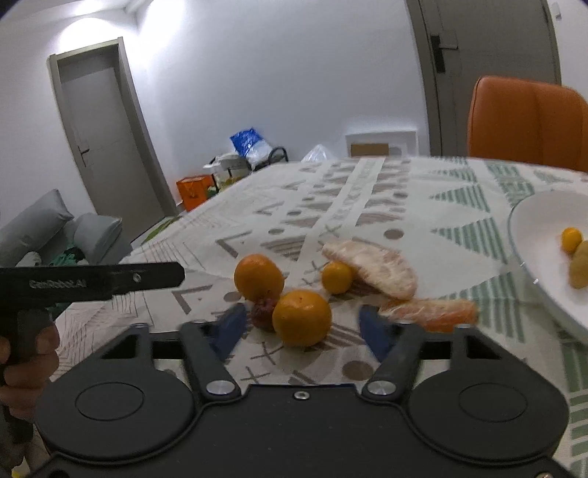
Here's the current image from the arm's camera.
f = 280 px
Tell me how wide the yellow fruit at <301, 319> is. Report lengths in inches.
1.5 inches or so.
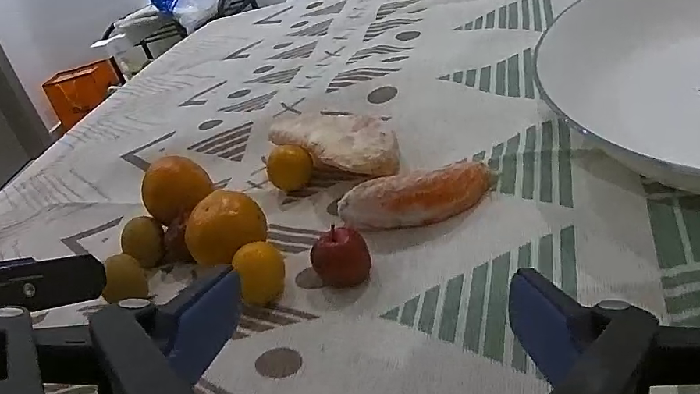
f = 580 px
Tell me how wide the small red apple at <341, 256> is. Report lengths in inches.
0.9 inches or so.
